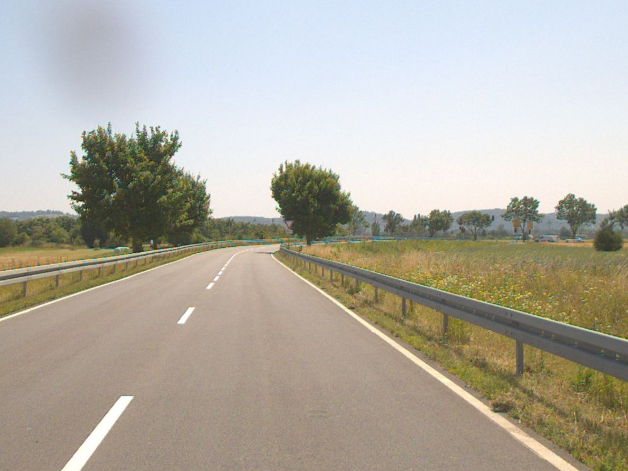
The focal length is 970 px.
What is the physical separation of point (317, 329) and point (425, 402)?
23.7 ft

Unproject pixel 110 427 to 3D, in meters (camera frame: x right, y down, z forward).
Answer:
(-1.64, 1.48, 7.77)

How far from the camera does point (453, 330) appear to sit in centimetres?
1478

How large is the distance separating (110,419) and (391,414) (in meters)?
2.44

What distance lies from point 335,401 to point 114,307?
12562mm

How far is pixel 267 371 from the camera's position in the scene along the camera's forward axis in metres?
11.2

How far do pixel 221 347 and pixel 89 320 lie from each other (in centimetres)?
483

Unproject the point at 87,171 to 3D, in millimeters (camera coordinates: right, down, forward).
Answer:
(-16557, -4446, 70568)

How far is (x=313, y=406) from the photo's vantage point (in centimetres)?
899

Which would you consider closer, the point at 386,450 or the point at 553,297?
the point at 386,450

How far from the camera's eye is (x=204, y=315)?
61.5 feet

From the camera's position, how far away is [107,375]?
35.5 ft

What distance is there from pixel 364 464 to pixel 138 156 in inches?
2617

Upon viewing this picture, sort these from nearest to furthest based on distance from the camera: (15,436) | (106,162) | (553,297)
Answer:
1. (15,436)
2. (553,297)
3. (106,162)

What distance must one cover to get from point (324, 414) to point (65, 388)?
295 cm

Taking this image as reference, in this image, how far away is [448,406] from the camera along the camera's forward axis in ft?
29.6

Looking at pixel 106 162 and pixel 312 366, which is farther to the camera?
pixel 106 162

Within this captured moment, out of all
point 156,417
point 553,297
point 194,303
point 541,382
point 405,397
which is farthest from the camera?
point 194,303

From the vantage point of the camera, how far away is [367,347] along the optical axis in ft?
45.1

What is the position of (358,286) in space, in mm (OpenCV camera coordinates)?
(1198, 1313, 26684)

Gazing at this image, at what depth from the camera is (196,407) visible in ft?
28.7

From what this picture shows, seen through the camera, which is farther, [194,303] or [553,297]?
[194,303]

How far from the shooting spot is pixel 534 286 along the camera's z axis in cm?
1975
